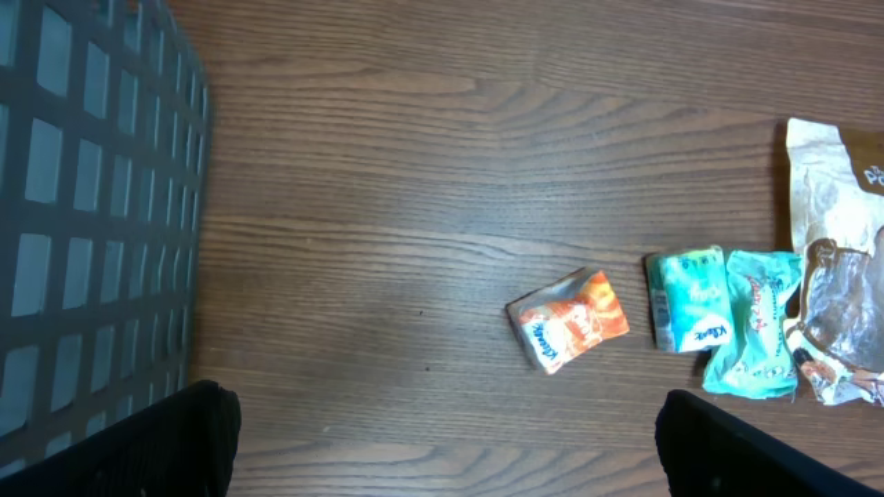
**With the gripper camera view in mind, would the small orange packet be wider than 5 inches? (Y/N)**
N.

**In the wrist camera image, does the grey plastic basket at (105, 109) need to be moved right or left to be at the small orange packet?**
right

**Vertical direction only, in the image: which way is the small orange packet from the grey plastic basket at (105, 109), up or down?**
down

**What is the depth of the small orange packet relative to the grey plastic basket at (105, 109), as seen from the camera: farther or closer?**
farther

